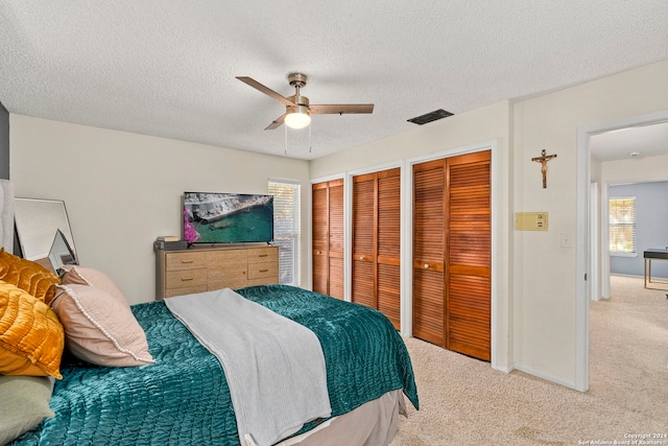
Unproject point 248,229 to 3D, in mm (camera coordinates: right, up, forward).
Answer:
(-1202, -89, 4492)

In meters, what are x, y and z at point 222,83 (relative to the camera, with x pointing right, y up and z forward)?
(-0.86, 1.09, 2.47)

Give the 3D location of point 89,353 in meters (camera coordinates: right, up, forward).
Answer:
(-1.03, -0.55, 1.34)

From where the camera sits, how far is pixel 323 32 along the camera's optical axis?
1.84m

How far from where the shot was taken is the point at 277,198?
510 centimetres

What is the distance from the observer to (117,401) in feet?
3.82

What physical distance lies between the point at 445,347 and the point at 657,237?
6787mm

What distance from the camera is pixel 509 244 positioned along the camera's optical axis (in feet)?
9.37

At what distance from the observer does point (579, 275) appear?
99.7 inches

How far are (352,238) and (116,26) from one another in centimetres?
342

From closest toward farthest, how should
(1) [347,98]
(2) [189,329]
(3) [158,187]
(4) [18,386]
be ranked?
(4) [18,386] < (2) [189,329] < (1) [347,98] < (3) [158,187]

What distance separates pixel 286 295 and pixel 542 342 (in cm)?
223

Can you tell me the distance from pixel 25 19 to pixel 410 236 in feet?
11.4

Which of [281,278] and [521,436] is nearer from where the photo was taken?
[521,436]

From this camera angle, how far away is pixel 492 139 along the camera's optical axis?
295cm

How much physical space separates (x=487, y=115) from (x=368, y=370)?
2.50 metres

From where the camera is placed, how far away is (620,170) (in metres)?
5.64

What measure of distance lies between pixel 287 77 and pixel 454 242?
7.32 feet

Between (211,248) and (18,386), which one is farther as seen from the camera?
(211,248)

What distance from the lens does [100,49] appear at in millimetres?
2008

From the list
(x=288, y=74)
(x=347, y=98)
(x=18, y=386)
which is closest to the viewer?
(x=18, y=386)

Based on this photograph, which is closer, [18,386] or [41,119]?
[18,386]

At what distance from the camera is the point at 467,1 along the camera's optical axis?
5.21 ft
